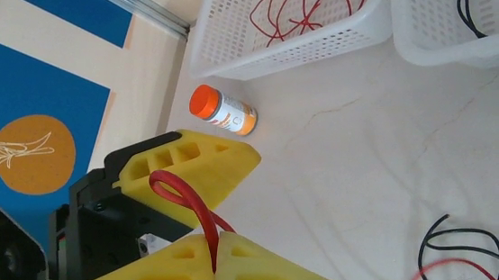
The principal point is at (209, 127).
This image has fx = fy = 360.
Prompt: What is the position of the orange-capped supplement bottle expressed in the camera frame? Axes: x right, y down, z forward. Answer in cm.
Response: (2.0, -2.7, 54.7)

